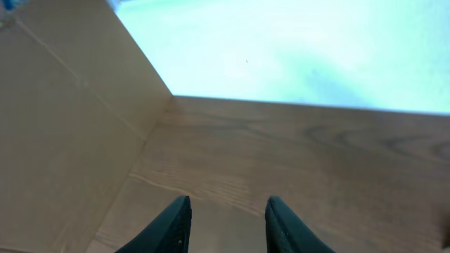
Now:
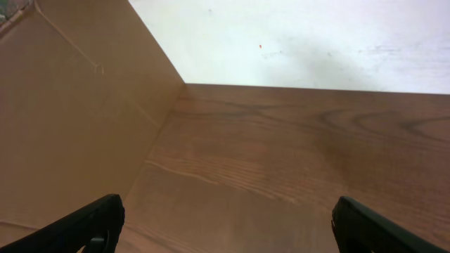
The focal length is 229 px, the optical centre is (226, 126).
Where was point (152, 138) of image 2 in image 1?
[137, 150]
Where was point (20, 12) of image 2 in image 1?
[1, 24]
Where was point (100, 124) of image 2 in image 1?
[82, 137]
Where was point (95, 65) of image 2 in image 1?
[79, 77]
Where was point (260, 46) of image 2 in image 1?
[247, 62]
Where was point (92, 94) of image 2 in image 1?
[75, 106]
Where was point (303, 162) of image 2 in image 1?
[288, 178]
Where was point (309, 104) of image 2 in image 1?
[295, 119]
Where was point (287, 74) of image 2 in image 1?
[273, 89]
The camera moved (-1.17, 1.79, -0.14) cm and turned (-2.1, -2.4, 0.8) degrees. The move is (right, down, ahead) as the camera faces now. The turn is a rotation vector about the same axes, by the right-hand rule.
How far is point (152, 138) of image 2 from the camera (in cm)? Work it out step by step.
Match in image 1: (137, 150)
Lens distortion: small
Corrected for the turn = (137, 150) rotated by (2.1, 2.4, -0.8) degrees = (148, 142)
Disparity in x = 148 − 152 = -4 px, too small to triangulate
Estimated depth ≈ 80.5 cm
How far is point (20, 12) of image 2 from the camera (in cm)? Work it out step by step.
Match in image 1: (1, 24)
Lens distortion: small
Corrected for the turn = (1, 24) rotated by (2.1, 2.4, -0.8) degrees = (14, 21)
Disparity in y = 21 − 12 = 9 px, too small to triangulate
Estimated depth ≈ 45.6 cm
